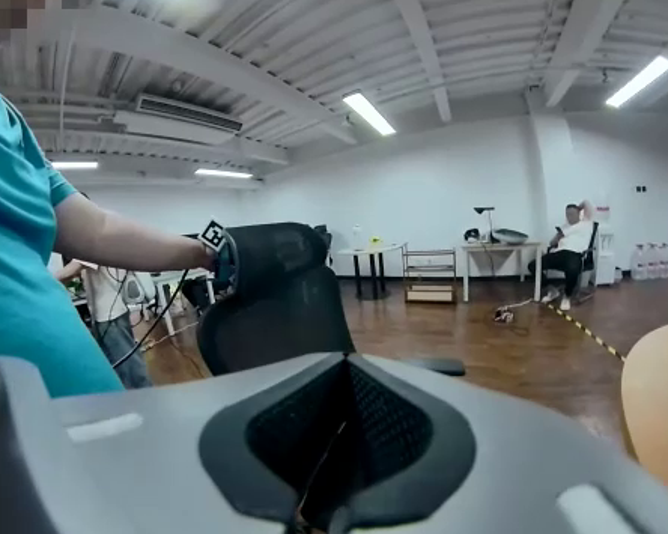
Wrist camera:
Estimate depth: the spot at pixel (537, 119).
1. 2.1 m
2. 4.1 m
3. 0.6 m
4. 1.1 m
1. 2.1 m
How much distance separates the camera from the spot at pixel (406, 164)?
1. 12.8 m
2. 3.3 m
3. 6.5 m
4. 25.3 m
2. 3.3 m
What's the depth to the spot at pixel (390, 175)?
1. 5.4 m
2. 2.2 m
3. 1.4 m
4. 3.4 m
4. 3.4 m
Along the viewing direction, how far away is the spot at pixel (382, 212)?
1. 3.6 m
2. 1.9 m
1. 3.6 m
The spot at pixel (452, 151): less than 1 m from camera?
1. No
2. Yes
1. No
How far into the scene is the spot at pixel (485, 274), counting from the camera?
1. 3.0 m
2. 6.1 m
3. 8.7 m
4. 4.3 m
1. 3.0 m
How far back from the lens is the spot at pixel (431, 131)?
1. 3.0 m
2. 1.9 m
1. 3.0 m
